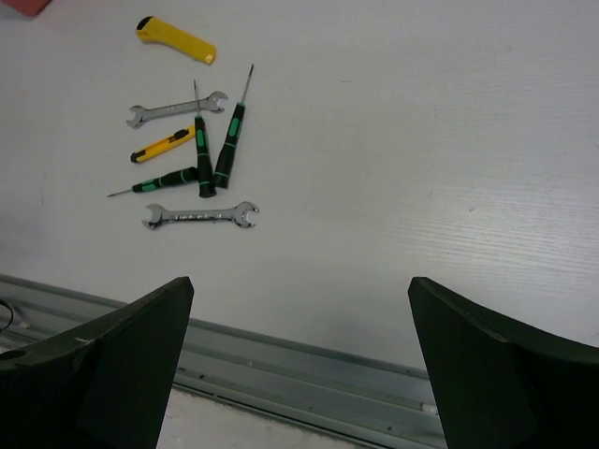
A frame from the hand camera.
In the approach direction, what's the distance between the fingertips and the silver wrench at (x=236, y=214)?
20cm.
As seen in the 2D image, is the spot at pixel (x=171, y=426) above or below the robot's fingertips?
Below.
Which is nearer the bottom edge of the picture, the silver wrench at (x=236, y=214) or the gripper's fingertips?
The gripper's fingertips.
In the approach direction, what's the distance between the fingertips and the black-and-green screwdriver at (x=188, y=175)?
24cm.
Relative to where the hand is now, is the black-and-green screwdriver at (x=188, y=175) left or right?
Left.
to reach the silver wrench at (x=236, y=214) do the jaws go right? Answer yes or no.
No.
